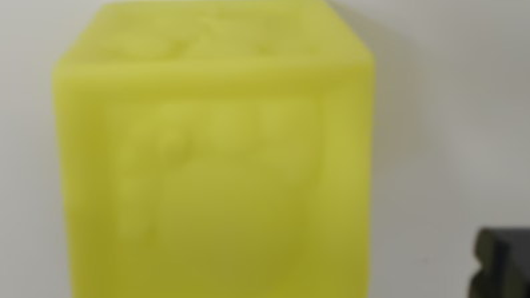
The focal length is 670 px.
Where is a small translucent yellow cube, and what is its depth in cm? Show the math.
Location: (216, 118)
Edge pixels: (62, 170), (368, 167)
Span in pixels = √((368 − 62)² + (170 − 167)²) = 306 px
Real span ≈ 5.4 cm
Distance from the camera = focal length × real span ÷ span in pixels = 670 × 5.4 ÷ 306 = 11.8 cm
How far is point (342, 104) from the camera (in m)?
0.117
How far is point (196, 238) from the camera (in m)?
0.124
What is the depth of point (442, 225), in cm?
17.9
